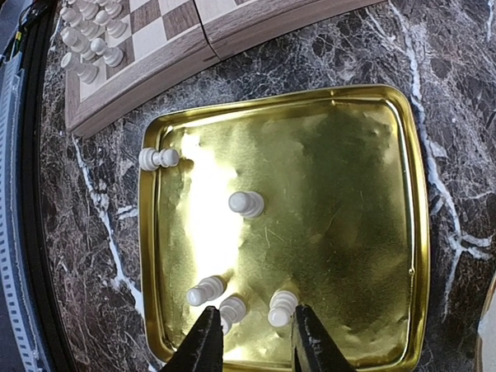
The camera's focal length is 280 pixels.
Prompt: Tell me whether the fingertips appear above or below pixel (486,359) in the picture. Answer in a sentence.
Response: In the picture, the fingertips are above pixel (486,359).

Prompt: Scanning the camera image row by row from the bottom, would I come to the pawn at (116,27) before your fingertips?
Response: No.

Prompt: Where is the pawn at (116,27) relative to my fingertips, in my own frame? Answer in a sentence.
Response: Head 11.8 cm left, 11.4 cm up and 16.6 cm forward.

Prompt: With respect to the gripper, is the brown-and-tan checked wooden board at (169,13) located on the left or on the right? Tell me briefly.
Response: Easy: left.

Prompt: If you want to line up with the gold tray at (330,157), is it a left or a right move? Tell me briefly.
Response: right

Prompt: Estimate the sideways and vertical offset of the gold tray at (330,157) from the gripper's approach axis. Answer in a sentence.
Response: In the gripper's own frame, pointing the fingers straight at the gold tray at (330,157) calls for a shift of 4.3 cm right and 2.7 cm up.

